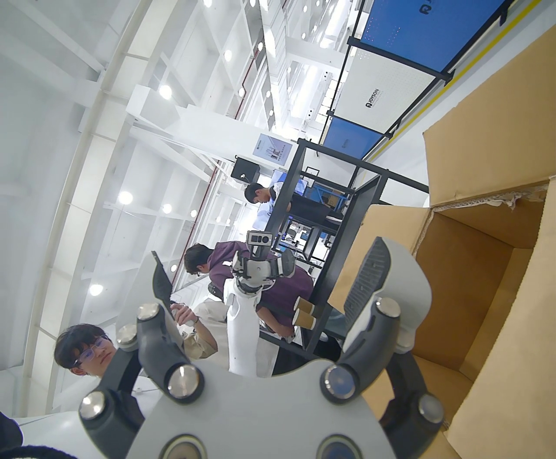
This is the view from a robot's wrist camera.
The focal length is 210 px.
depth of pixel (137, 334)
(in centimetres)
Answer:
7.1 centimetres
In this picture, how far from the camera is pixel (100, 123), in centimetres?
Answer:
282.0 centimetres
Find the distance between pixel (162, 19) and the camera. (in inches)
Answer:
97.9 inches
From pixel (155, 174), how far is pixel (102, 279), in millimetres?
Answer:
2166 millimetres
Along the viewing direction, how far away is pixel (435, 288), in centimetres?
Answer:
31.9 centimetres
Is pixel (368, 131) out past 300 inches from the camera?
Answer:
No
